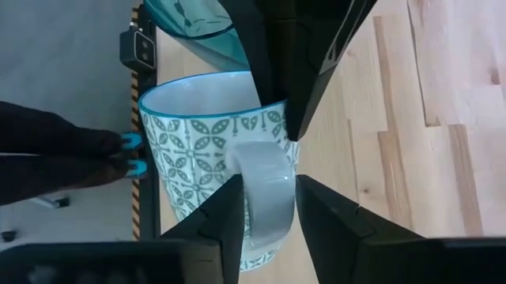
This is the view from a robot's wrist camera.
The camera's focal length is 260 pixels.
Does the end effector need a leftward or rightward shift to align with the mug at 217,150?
left

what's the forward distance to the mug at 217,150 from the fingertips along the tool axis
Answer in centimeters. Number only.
1

